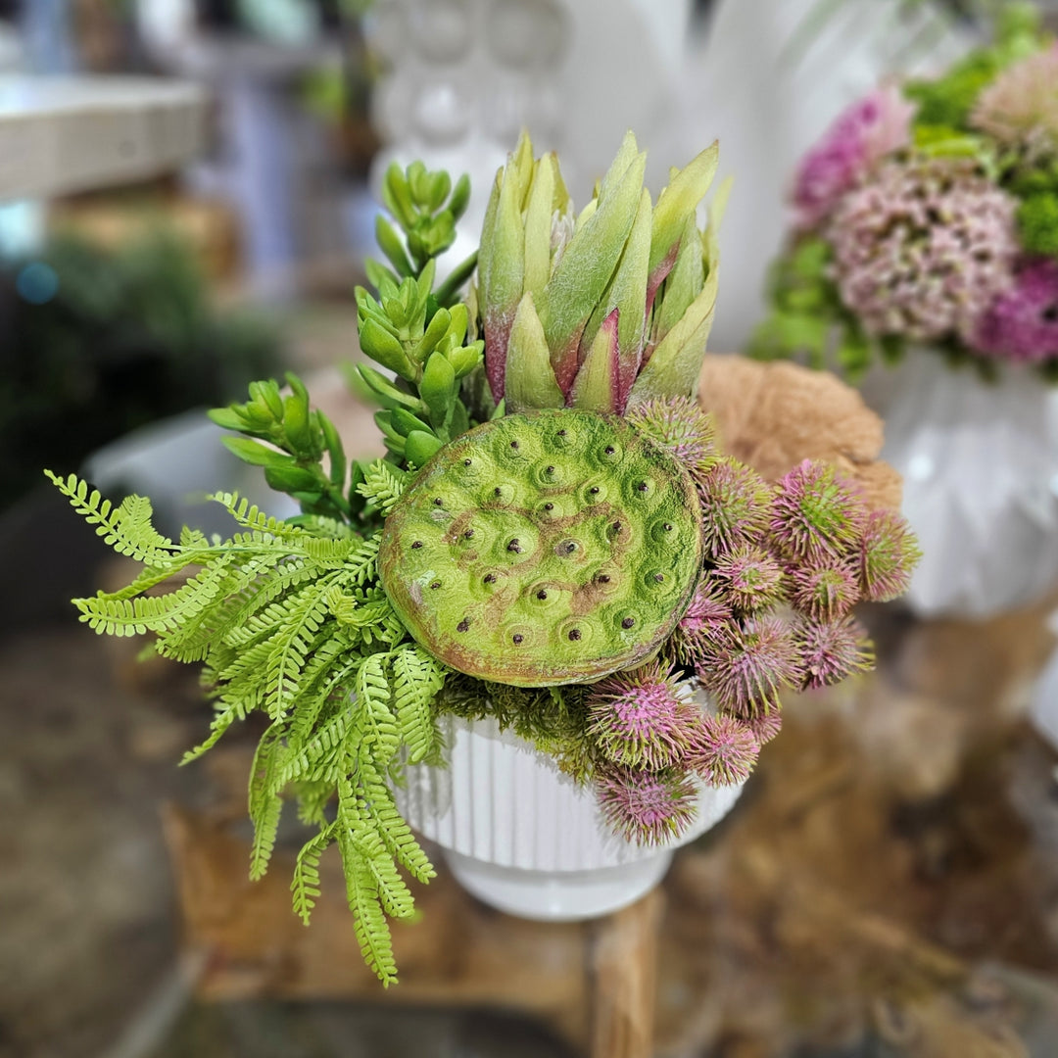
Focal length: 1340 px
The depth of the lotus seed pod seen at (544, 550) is 15.5 inches.
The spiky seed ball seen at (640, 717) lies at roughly 15.2 inches from the camera.
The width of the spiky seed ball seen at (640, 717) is 1.3 inches.
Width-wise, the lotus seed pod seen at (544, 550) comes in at 3.7 inches.
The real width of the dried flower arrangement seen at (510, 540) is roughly 8.2 inches.
